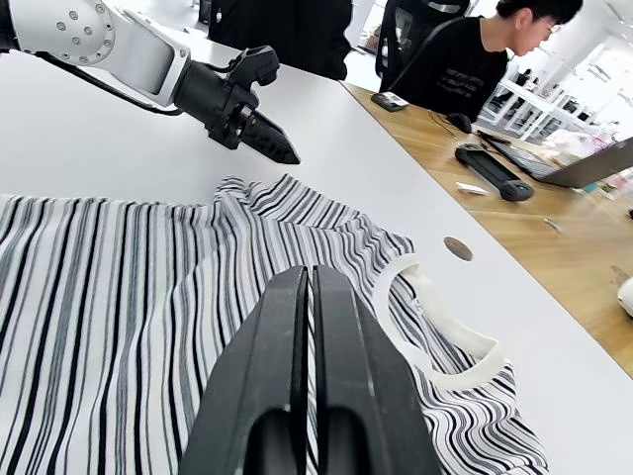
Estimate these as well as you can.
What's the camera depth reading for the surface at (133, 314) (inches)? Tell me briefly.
8.3 inches from the camera.
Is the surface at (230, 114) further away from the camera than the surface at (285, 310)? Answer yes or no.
Yes.
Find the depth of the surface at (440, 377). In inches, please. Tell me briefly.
Somewhere near 10.3 inches.
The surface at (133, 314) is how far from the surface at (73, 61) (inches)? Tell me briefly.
Roughly 8.9 inches.
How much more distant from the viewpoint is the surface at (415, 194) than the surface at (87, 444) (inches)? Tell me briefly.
About 14.7 inches further away.
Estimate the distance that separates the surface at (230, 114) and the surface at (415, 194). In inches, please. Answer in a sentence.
I'd say 13.6 inches.
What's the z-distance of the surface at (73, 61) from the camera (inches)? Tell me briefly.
10.0 inches, roughly.
